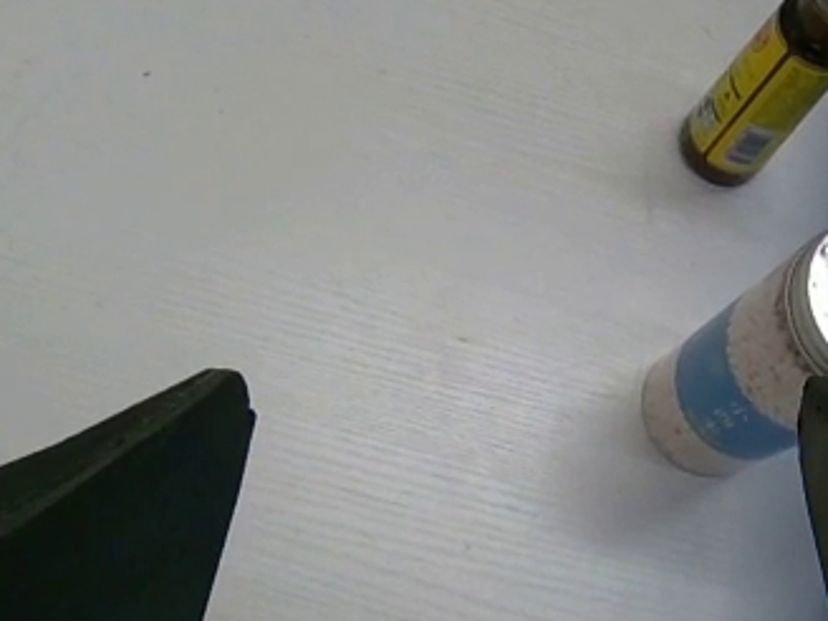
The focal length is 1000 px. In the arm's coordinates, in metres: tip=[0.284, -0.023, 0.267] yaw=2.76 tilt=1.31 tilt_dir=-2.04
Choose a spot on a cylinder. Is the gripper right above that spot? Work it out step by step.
Cylinder: at (814, 339)
Where the gripper would land: (349, 588)
Gap right in the picture ≈ 0.119 m
Gap up in the picture ≈ 0.061 m
Picture right, in the arm's axes = (cos(yaw), sin(yaw)) = (cos(2.76), sin(2.76)) = (-0.928, 0.372)
Picture up, in the arm's axes = (-sin(yaw), cos(yaw)) = (-0.372, -0.928)
Move = gap right · picture right + gap up · picture up = 0.119 · (-0.928, 0.372) + 0.061 · (-0.372, -0.928) = (-0.133, -0.012) m
New position = tip + move = (0.284, -0.023) + (-0.133, -0.012) = (0.151, -0.035) m
Length of the move = √((-0.133)² + (-0.012)²) = 0.134 m
Lined up (within 0.02 m)? 0.134 ≥ 0.02, so no
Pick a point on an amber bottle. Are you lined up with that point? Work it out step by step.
Amber bottle: at (776, 87)
Where the gripper would land: (349, 588)
Gap right in the picture ≈ 0.149 m
Gap up in the picture ≈ 0.195 m
Picture right, in the arm's axes = (cos(yaw), sin(yaw)) = (cos(2.76), sin(2.76)) = (-0.928, 0.372)
Picture up, in the arm's axes = (-sin(yaw), cos(yaw)) = (-0.372, -0.928)
Move = gap right · picture right + gap up · picture up = 0.149 · (-0.928, 0.372) + 0.195 · (-0.372, -0.928) = (-0.211, -0.126) m
New position = tip + move = (0.284, -0.023) + (-0.211, -0.126) = (0.073, -0.149) m
Length of the move = √((-0.211)² + (-0.126)²) = 0.246 m
Lined up (within 0.02 m)? 0.246 ≥ 0.02, so no
